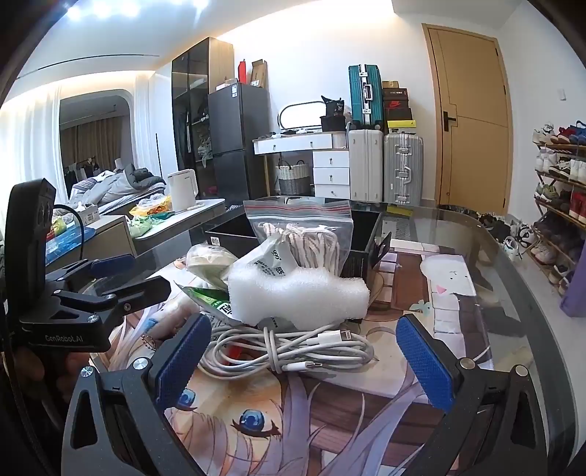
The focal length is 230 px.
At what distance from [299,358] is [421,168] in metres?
2.270

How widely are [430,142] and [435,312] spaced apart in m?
2.457

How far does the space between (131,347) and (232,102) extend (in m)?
2.598

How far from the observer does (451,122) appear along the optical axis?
169.3 centimetres

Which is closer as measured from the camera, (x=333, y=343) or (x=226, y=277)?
(x=333, y=343)

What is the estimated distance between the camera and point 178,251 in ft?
1.364

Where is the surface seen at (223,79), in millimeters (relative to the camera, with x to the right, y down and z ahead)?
(-896, -2013, 2233)

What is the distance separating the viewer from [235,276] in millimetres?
150

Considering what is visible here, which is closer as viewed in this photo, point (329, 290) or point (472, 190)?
point (329, 290)

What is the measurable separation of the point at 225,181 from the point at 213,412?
268.7cm

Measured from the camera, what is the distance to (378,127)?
201.6cm

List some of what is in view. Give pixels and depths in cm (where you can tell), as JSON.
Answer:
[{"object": "printed anime mat", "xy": [454, 286], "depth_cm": 23.4}, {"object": "coiled white cable", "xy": [289, 347]}, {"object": "foam", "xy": [299, 296], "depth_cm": 14.5}]

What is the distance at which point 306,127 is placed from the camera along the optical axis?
2.331 m

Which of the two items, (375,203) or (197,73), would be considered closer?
(375,203)

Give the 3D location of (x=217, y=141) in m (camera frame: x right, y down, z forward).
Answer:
(-0.913, -1.163, 2.423)

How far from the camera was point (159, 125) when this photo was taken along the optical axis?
2.841 m

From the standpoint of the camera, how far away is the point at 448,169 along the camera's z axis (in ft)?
6.359

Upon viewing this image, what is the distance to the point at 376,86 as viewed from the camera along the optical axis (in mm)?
1835
